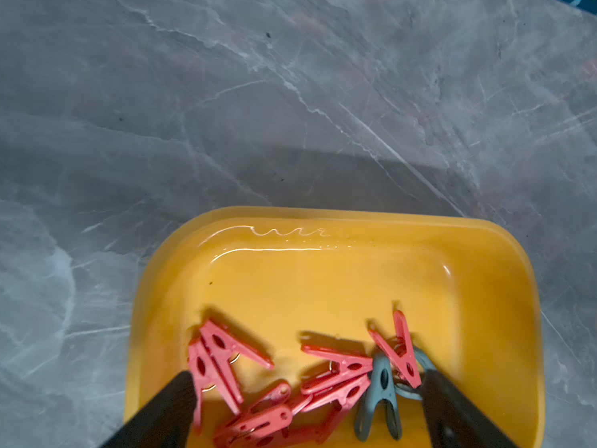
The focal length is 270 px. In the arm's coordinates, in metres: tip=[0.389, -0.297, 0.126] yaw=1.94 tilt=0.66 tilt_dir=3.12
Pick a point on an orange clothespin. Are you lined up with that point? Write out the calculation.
Orange clothespin: at (405, 363)
Going straight down, the gripper lands at: (274, 326)
Offset right in the picture ≈ 0.100 m
Offset up in the picture ≈ -0.030 m
Picture right, in the arm's axes = (cos(yaw), sin(yaw)) = (cos(1.94), sin(1.94)) = (-0.361, 0.933)
Picture up, in the arm's axes = (-sin(yaw), cos(yaw)) = (-0.933, -0.361)
Move = offset right × picture right + offset up × picture up = 0.100 × (-0.361, 0.933) + (-0.030) × (-0.933, -0.361) = (-0.008, 0.104) m
New position = tip + move = (0.389, -0.297) + (-0.008, 0.104) = (0.381, -0.193) m
Distance to move = √((-0.008)² + 0.104²) = 0.104 m
Lined up (within 0.02 m)? 0.104 ≥ 0.02, so no
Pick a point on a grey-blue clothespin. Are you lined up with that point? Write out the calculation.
Grey-blue clothespin: at (381, 393)
Going straight down, the gripper lands at: (274, 326)
Offset right in the picture ≈ 0.078 m
Offset up in the picture ≈ -0.047 m
Picture right, in the arm's axes = (cos(yaw), sin(yaw)) = (cos(1.94), sin(1.94)) = (-0.361, 0.933)
Picture up, in the arm's axes = (-sin(yaw), cos(yaw)) = (-0.933, -0.361)
Move = offset right × picture right + offset up × picture up = 0.078 × (-0.361, 0.933) + (-0.047) × (-0.933, -0.361) = (0.016, 0.090) m
New position = tip + move = (0.389, -0.297) + (0.016, 0.090) = (0.405, -0.207) m
Distance to move = √(0.016² + 0.090²) = 0.091 m
Lined up (within 0.02 m)? 0.091 ≥ 0.02, so no
